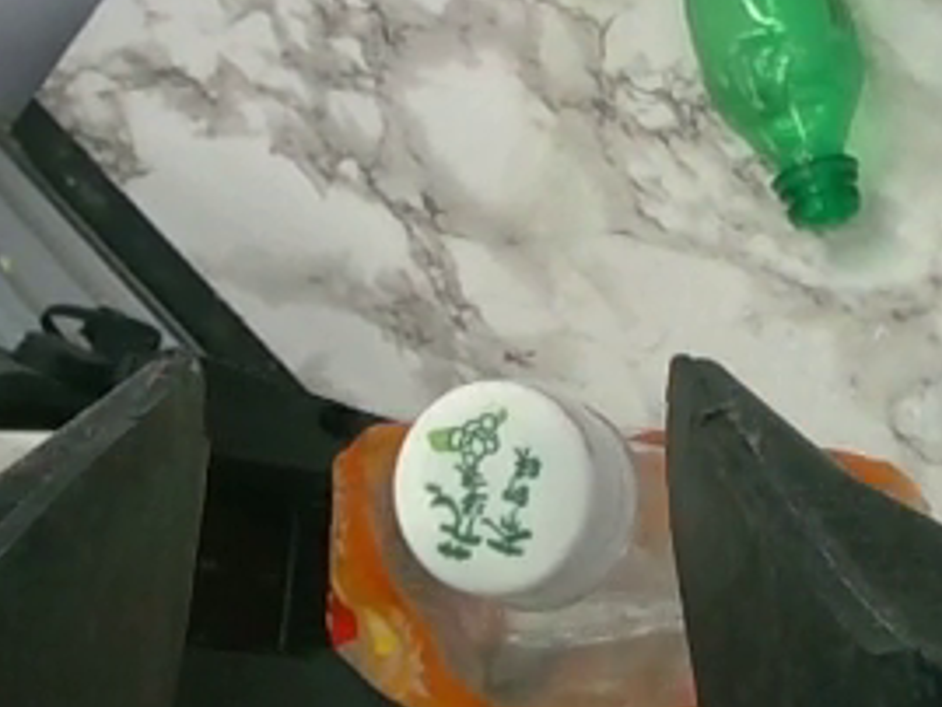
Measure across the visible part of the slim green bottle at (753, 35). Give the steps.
Real size: about 5.8 cm
Endpoints: (695, 52), (847, 9)
Apparent size = sqrt((847 - 695)^2 + (52 - 9)^2) = 158 px
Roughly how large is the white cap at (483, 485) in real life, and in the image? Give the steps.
Real size: about 3.3 cm
Endpoints: (397, 464), (631, 523)
Apparent size = sqrt((631 - 397)^2 + (523 - 464)^2) = 241 px
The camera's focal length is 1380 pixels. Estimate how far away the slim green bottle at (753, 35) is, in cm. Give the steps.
Depth = focal length * real size / apparent size = 1380 * 5.8 / 158 = 50.7 cm
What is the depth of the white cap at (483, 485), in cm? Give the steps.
Depth = focal length * real size / apparent size = 1380 * 3.3 / 241 = 18.9 cm
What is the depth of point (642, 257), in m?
0.57
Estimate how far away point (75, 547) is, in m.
0.10
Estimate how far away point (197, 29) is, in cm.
74.5
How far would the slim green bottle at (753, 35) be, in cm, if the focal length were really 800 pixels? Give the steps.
Depth = focal length * real size / apparent size = 800 * 5.8 / 158 = 29.4 cm
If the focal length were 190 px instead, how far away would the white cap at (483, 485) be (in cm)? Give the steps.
Depth = focal length * real size / apparent size = 190 * 3.3 / 241 = 2.6 cm
